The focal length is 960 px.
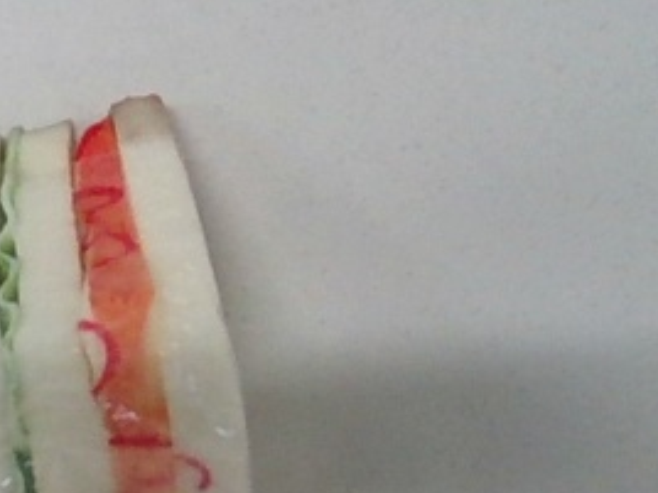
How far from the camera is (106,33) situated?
0.199m

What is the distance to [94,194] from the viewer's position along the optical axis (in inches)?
6.54

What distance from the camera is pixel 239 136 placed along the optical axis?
20.5cm

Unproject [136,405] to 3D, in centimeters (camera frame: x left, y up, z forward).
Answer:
(2.9, -2.4, 14.1)

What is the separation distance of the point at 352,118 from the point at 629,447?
0.097 metres

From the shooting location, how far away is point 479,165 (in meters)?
0.216

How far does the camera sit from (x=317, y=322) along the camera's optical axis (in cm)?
21.0

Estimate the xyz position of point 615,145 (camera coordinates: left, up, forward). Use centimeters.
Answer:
(-6.0, 2.1, 22.2)

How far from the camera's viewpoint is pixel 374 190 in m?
0.212

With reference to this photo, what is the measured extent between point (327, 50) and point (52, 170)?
6.8 cm

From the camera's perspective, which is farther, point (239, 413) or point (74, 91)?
point (74, 91)

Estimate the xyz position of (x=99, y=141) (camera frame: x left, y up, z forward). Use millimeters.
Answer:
(43, 20, 178)

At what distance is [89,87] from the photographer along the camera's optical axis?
0.199 meters

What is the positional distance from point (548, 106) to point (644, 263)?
4.1cm

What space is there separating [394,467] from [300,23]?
98 millimetres

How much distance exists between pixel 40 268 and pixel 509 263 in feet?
0.353

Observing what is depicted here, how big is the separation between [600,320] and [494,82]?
57 mm

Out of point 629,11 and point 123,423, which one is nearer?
point 123,423

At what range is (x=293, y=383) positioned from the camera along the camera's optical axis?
0.210 m

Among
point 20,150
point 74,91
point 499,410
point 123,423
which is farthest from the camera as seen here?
point 499,410

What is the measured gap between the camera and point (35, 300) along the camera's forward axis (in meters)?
0.148

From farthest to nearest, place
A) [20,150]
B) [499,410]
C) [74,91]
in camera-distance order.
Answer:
[499,410]
[74,91]
[20,150]
